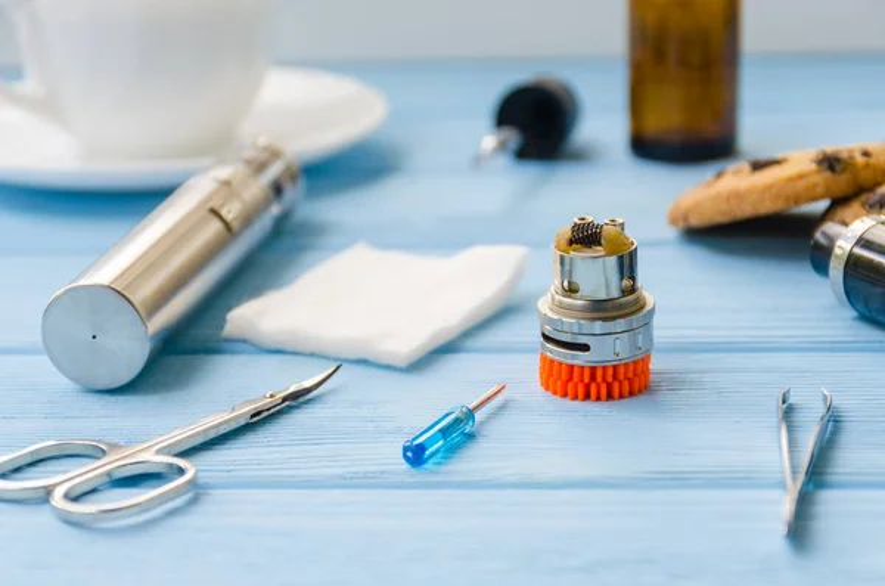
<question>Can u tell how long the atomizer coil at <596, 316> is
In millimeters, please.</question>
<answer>Around 38 mm.</answer>
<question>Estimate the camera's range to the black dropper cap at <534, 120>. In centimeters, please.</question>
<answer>Around 63.3 cm.</answer>
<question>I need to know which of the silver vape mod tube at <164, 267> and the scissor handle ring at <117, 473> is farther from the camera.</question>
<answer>The silver vape mod tube.</answer>
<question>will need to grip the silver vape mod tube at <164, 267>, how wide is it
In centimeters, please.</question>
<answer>Around 2.2 cm.</answer>
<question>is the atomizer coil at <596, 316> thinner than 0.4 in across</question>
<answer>No.</answer>
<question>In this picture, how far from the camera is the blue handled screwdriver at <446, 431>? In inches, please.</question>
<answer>Around 15.5 in.</answer>
